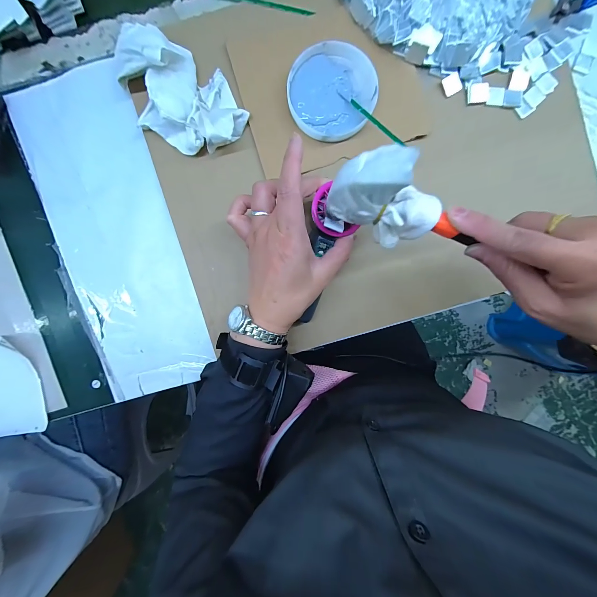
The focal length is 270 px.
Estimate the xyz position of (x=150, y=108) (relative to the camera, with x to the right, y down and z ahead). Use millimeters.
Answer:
(-170, -218, 312)

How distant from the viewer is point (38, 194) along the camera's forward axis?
0.334m

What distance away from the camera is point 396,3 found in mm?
291

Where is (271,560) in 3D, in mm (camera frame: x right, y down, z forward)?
(-16, 161, 168)

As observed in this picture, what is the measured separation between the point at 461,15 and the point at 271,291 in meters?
0.356

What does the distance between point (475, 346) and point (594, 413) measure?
0.529m

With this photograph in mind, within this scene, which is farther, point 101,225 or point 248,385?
point 101,225

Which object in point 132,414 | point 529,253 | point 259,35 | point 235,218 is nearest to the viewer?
point 529,253

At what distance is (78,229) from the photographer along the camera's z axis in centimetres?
33.4

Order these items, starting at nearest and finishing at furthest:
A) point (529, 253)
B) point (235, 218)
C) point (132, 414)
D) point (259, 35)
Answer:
point (529, 253), point (235, 218), point (259, 35), point (132, 414)

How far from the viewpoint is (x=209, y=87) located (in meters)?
0.320

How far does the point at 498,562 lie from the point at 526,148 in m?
0.482

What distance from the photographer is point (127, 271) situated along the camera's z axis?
1.124 ft

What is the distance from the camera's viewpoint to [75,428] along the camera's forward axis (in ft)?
1.671

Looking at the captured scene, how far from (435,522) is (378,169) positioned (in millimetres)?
224

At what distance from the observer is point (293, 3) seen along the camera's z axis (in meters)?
0.316

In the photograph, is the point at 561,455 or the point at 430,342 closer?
the point at 561,455

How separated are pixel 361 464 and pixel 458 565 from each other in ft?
0.234

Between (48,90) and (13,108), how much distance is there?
0.157 feet

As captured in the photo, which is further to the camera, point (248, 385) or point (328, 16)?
point (328, 16)

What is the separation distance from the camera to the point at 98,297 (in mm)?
343

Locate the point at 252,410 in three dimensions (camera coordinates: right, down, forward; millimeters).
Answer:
(-49, 119, 289)

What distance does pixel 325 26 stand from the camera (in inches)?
12.68
